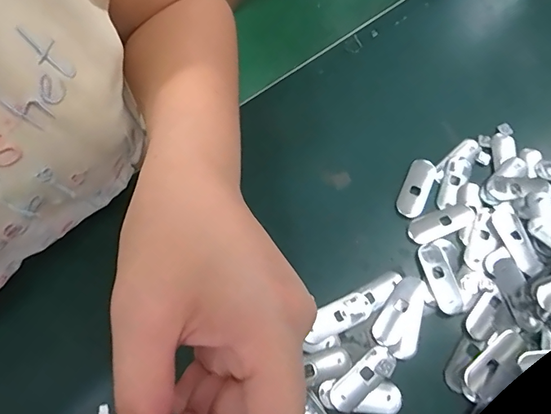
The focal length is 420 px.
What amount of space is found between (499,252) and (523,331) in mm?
53

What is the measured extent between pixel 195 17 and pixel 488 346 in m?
0.285

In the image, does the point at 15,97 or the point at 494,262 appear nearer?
the point at 15,97

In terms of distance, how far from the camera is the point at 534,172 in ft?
1.066

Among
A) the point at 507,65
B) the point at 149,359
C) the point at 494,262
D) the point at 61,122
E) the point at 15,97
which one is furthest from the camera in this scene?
the point at 507,65

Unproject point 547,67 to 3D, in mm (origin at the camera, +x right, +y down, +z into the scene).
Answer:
(236, -120, 367)

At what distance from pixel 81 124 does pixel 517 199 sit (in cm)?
29.5

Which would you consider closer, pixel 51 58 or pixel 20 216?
pixel 51 58

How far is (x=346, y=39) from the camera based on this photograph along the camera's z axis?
0.381 meters

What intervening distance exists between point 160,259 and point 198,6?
0.690ft

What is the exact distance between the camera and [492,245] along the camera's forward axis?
11.87 inches

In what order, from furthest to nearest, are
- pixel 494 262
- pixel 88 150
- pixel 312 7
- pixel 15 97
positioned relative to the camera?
pixel 312 7 → pixel 494 262 → pixel 88 150 → pixel 15 97

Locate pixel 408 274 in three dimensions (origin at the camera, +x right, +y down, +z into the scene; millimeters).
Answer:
(93, 47, 294)

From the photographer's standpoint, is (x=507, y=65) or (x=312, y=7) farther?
(x=312, y=7)

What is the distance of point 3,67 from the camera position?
0.572ft

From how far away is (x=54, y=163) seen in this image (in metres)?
0.212

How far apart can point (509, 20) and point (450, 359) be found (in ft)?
1.024

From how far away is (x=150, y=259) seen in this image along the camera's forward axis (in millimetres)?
136

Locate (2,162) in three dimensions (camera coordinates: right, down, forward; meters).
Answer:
(-0.126, -0.021, 0.196)

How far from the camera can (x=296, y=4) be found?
4.449ft

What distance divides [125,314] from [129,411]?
1.18 inches

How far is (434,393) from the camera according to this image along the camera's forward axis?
0.266 meters

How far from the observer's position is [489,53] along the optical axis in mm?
378
